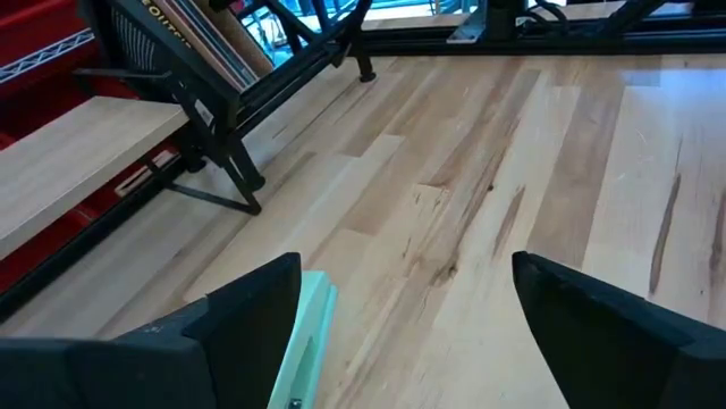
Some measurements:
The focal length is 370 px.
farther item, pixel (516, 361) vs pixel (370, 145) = Pixel (370, 145)
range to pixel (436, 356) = 268 millimetres
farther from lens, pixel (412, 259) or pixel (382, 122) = Pixel (382, 122)
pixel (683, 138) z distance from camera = 355 millimetres
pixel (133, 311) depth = 377 millimetres
